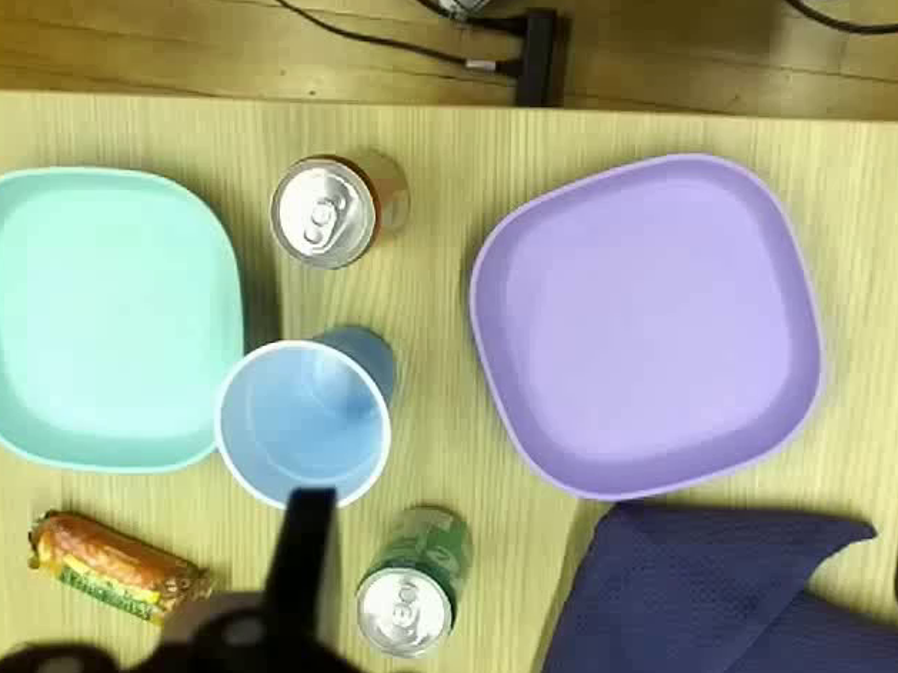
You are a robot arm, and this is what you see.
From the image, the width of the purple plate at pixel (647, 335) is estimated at 18 cm.
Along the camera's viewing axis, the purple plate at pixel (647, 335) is 61 cm out.
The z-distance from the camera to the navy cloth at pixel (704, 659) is 61 cm.
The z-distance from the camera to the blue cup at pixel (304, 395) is 61 cm.
